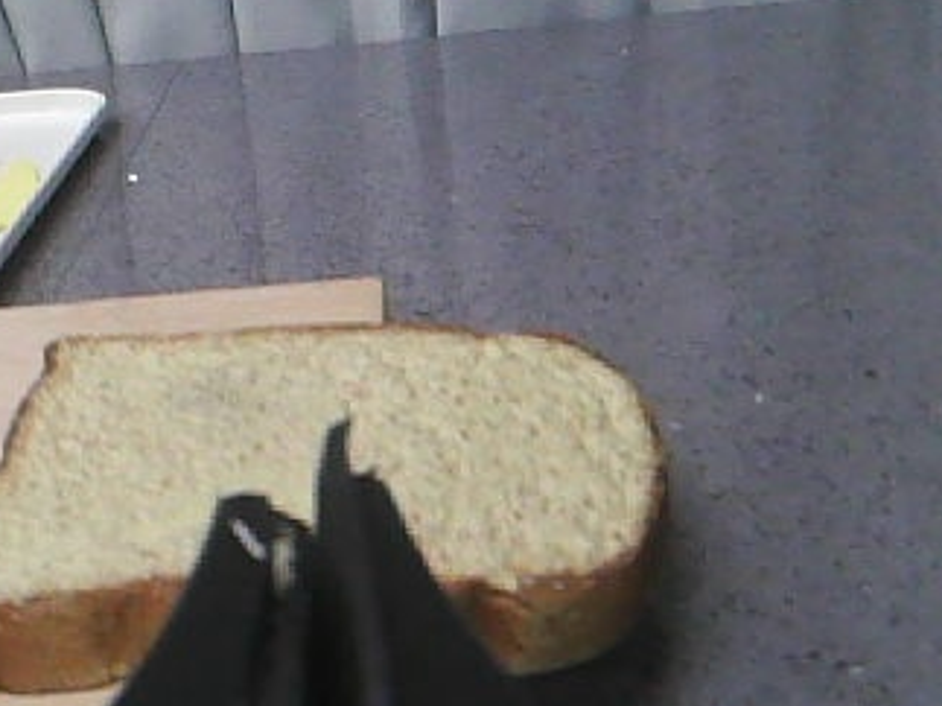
Question: How far ahead along the tool axis is the bread from the TCP? Reply in plain English.
Answer: Roughly 15.5 cm.

Question: Could you work out how far sideways the hand has to go to line up with the bread? Reply in plain English.
Answer: Best guess: 4.4 cm right.

